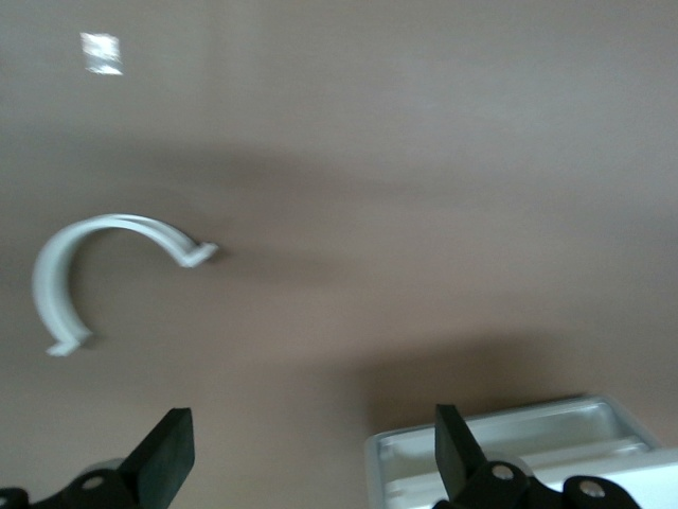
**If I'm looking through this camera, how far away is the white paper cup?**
I don't see any white paper cup in this image.

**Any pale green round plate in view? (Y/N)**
N

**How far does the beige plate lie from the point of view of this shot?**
This image doesn't seem to have a beige plate in it.

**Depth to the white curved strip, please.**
Depth: 15.7 inches.

